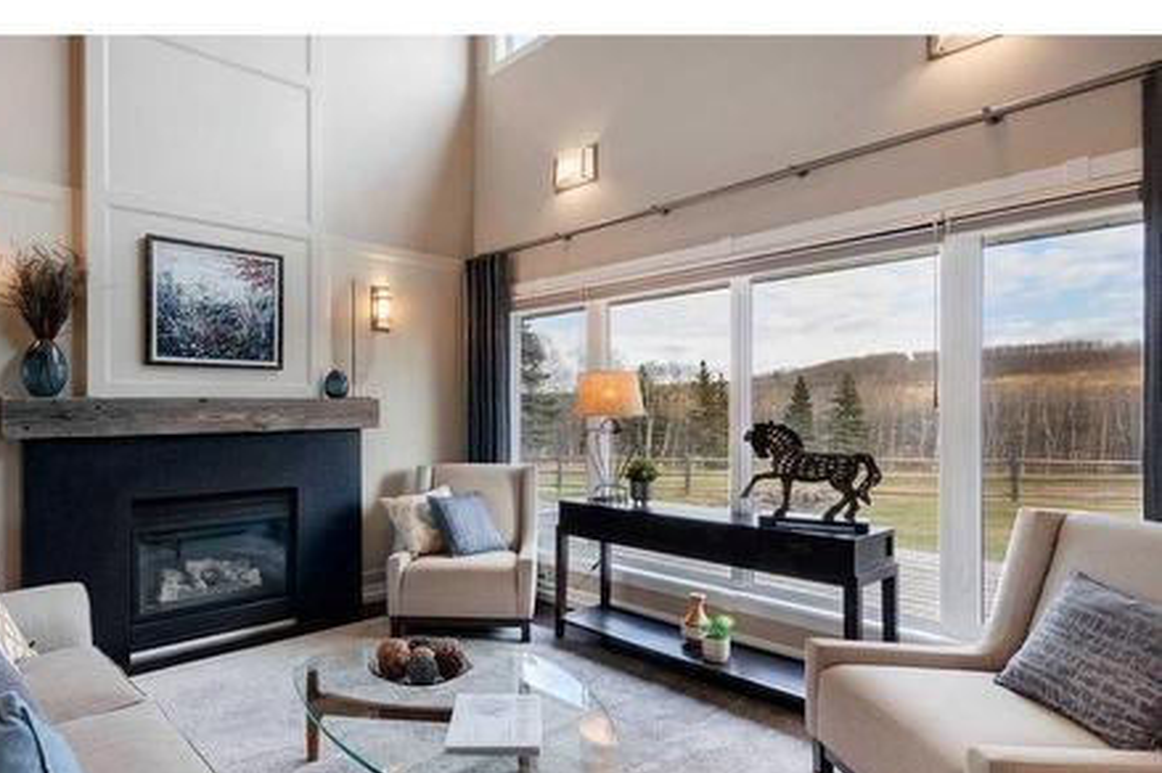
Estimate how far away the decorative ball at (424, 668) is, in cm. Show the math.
Edge pixels: (423, 645), (423, 686)
True span ≈ 12.8 cm
Apparent span = 686 - 645 = 41 px
Focal length ≈ 700 px
Depth = focal length * true span / apparent span = 700 * 12.8 / 41 = 218.5 cm
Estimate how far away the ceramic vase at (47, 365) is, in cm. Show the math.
Edge pixels: (44, 340), (44, 398)
True span ≈ 26.5 cm
Apparent span = 398 - 340 = 58 px
Depth = focal length * true span / apparent span = 700 * 26.5 / 58 = 319.8 cm
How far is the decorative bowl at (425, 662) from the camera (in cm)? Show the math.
Edge pixels: (368, 663), (471, 663)
True span ≈ 33.4 cm
Apparent span = 471 - 368 = 103 px
Depth = focal length * true span / apparent span = 700 * 33.4 / 103 = 227.0 cm
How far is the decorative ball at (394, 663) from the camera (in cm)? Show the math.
Edge pixels: (392, 637), (392, 682)
True span ≈ 14.2 cm
Apparent span = 682 - 637 = 45 px
Depth = focal length * true span / apparent span = 700 * 14.2 / 45 = 220.9 cm
